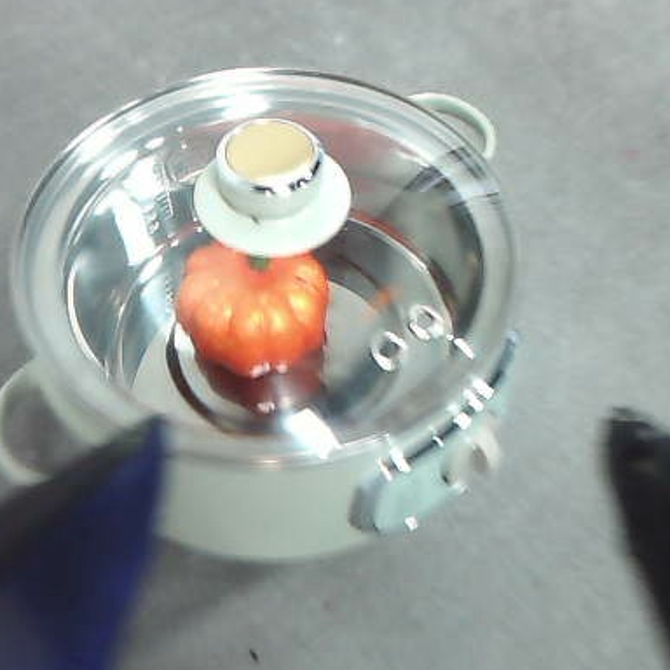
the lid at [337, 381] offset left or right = Left by 0.030 metres.
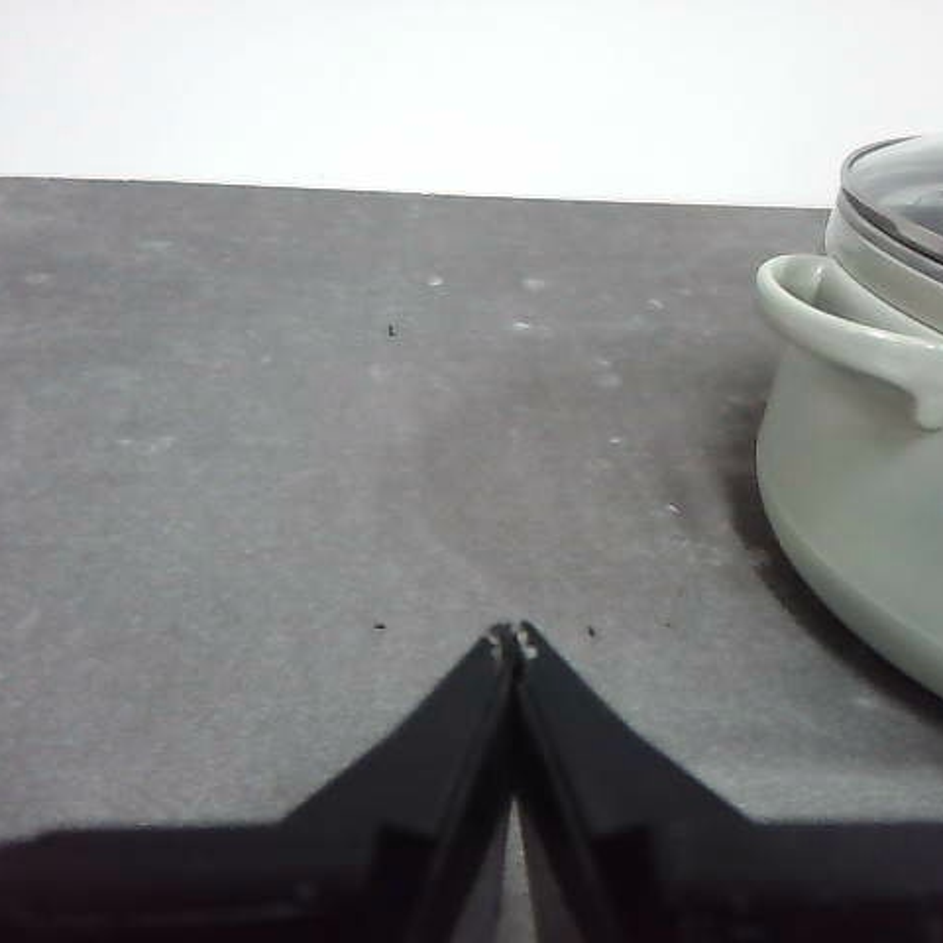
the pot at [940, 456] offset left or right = Right by 0.118 metres.
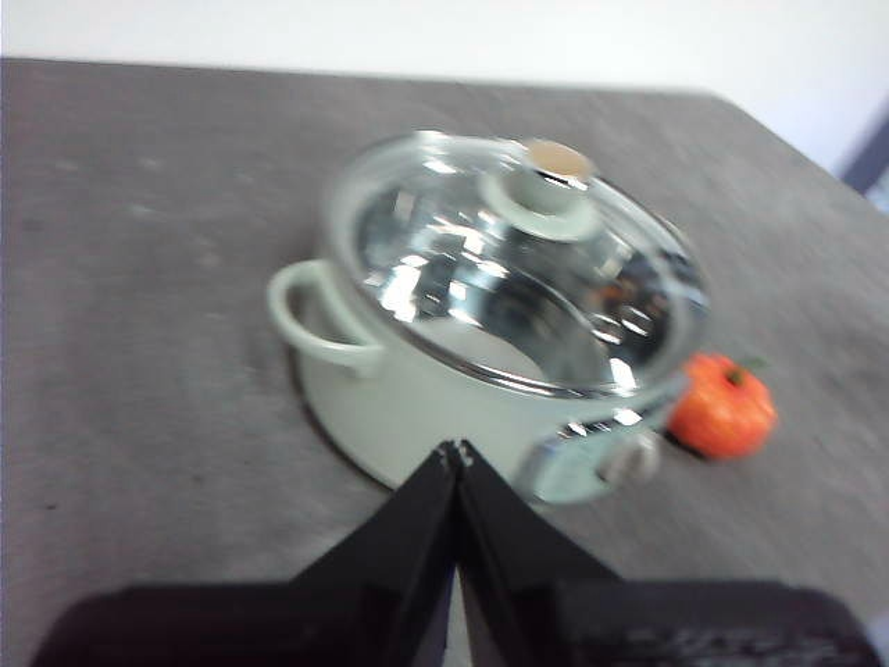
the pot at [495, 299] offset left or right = Right by 0.032 metres.
